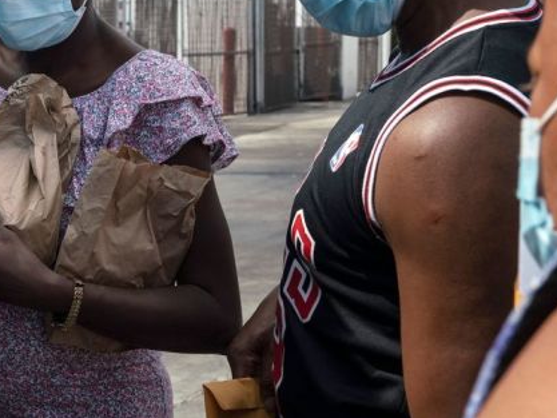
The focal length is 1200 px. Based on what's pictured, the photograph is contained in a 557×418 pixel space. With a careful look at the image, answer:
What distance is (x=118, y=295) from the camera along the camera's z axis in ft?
7.77

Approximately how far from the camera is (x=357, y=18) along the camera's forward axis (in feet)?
7.45

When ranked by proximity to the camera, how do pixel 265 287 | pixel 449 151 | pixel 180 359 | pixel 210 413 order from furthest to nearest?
pixel 265 287 → pixel 180 359 → pixel 210 413 → pixel 449 151

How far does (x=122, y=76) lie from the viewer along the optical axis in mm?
2558

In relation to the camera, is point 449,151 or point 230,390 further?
point 230,390

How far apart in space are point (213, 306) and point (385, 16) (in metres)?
0.71

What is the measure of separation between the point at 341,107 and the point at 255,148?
8.18 m

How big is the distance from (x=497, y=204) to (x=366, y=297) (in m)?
0.31

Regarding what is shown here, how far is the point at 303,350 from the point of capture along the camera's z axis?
2.06 meters

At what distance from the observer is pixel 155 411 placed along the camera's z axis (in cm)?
255

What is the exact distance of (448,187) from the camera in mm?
1731

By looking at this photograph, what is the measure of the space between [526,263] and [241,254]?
27.6 feet

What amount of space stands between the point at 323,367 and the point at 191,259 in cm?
58

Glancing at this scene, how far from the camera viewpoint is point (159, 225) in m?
2.43

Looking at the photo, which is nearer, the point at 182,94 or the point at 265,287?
the point at 182,94

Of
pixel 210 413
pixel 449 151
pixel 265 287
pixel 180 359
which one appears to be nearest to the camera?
pixel 449 151

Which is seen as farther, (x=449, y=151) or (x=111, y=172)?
(x=111, y=172)

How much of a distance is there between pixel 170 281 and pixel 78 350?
0.78 feet

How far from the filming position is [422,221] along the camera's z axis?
5.71ft

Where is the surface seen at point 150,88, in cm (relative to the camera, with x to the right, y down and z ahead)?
(-27, -25, 252)

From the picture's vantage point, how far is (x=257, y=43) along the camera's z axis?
23.5 meters

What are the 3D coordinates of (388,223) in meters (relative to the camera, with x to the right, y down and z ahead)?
(0.16, 0.02, 1.80)

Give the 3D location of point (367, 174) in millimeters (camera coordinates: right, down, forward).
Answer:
(134, -53, 1849)
